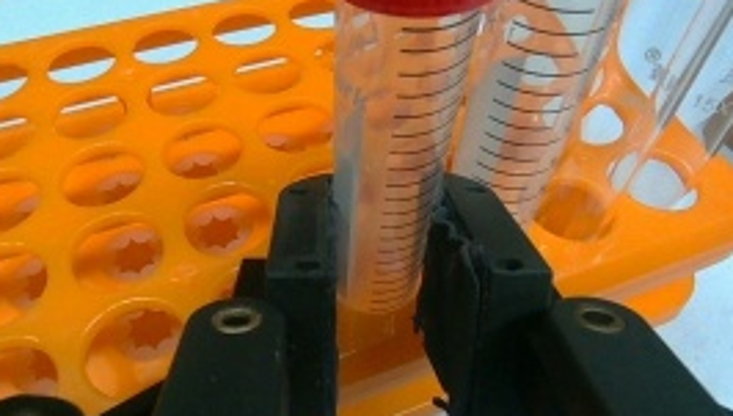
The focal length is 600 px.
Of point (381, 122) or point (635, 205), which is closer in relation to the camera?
point (381, 122)

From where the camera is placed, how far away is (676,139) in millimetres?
127

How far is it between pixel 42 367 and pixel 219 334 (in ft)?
0.191

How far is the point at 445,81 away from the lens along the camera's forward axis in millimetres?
65

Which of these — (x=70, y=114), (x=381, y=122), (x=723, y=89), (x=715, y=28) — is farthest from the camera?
(x=70, y=114)

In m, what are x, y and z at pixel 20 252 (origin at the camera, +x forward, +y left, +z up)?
(0.115, 0.069, -0.009)

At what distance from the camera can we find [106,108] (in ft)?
0.479

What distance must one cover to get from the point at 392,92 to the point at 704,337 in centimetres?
14.2

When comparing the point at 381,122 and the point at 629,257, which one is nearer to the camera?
the point at 381,122

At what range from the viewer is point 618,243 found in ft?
0.404

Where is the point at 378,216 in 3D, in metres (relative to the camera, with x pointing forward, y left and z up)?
(0.082, -0.002, -0.001)

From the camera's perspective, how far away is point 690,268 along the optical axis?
130 mm

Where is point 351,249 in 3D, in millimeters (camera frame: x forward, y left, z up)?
(89, 2, -6)

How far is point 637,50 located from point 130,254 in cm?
10.1

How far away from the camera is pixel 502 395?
7.8cm

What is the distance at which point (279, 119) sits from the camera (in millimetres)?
145

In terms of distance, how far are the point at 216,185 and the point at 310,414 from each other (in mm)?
64

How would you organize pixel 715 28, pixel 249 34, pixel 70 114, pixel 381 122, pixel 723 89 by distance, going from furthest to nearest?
pixel 249 34 → pixel 70 114 → pixel 723 89 → pixel 715 28 → pixel 381 122

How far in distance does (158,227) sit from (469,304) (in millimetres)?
71

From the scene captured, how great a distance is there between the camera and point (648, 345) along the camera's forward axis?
0.067 m

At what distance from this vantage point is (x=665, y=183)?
0.135 m

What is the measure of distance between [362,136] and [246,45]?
0.105 meters

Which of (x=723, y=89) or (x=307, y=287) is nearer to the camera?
(x=307, y=287)
